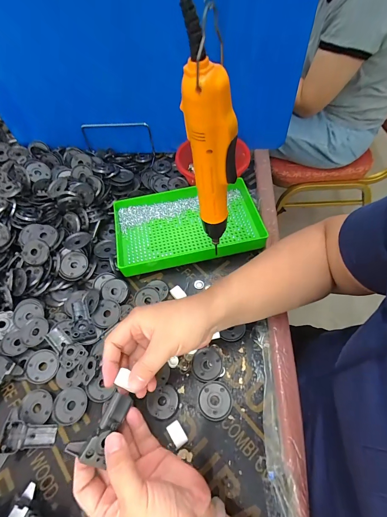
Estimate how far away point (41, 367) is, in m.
0.373
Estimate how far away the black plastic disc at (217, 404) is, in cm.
34.4
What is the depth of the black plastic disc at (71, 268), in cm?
43.6
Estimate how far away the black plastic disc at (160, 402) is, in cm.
34.6
